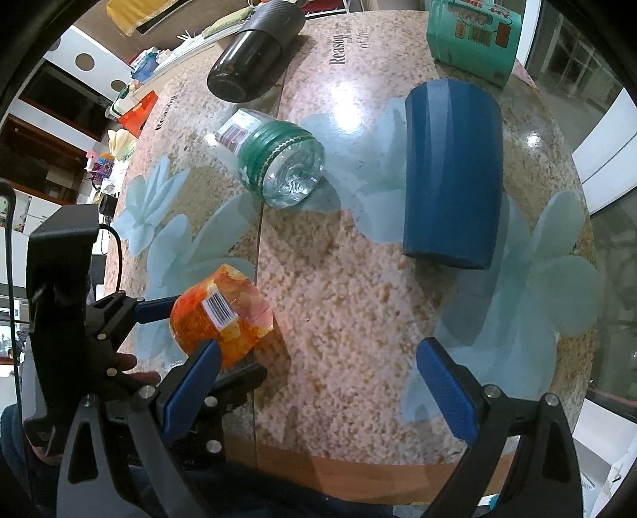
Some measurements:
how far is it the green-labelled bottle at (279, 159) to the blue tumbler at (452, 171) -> 4.1 inches
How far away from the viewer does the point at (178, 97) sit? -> 12.0 inches
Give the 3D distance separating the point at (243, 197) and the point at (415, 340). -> 7.6 inches
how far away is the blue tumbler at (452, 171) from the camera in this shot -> 4.4 inches
